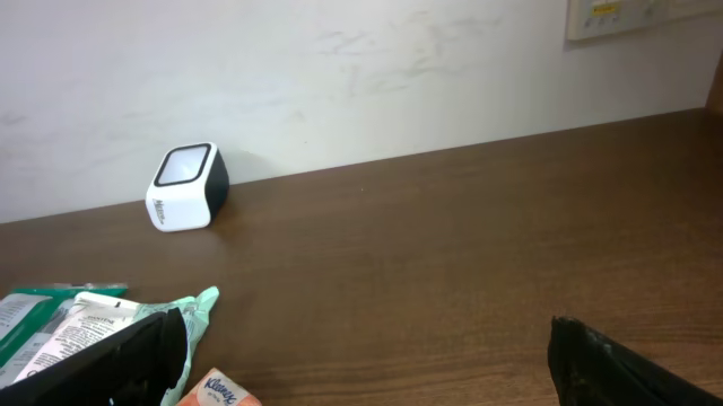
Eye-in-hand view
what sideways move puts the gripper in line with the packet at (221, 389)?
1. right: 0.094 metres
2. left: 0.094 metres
2
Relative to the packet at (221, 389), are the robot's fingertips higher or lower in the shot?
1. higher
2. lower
1
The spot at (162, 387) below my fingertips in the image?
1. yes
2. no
1
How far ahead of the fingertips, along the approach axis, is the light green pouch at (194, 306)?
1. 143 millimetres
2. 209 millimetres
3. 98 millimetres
2
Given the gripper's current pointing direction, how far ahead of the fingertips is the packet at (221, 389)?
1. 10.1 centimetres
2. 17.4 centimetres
1
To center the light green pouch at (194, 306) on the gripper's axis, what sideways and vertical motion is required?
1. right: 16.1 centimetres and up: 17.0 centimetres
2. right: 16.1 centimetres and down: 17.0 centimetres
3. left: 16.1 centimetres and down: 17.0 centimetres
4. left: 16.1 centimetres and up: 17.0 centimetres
3
